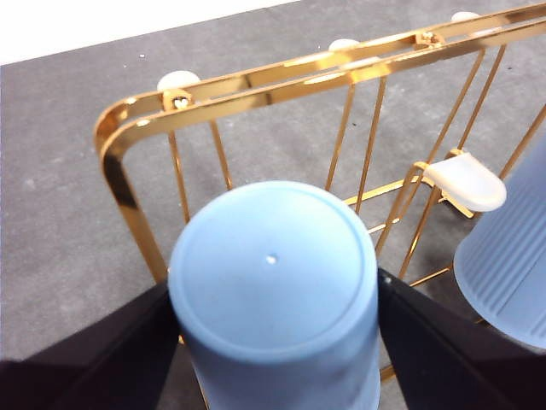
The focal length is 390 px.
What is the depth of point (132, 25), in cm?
50.0
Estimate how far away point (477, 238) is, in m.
0.213
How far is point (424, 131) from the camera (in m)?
0.384
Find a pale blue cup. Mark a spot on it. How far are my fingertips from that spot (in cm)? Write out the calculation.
Where the fingertips would meet: pixel (279, 283), depth: about 13.3 cm
Pale blue cup: pixel (274, 269), depth: about 9.8 cm
Forward = object depth - fingertip depth = 9.8 - 13.3 = -3.5 cm
Right of the fingertips: about -0.1 cm
Down from the fingertips: about -1.1 cm
Distance = sqrt(forward^2 + right^2 + down^2) = sqrt((-3.5)^2 + (-0.1)^2 + (-1.1)^2) = 3.7 cm
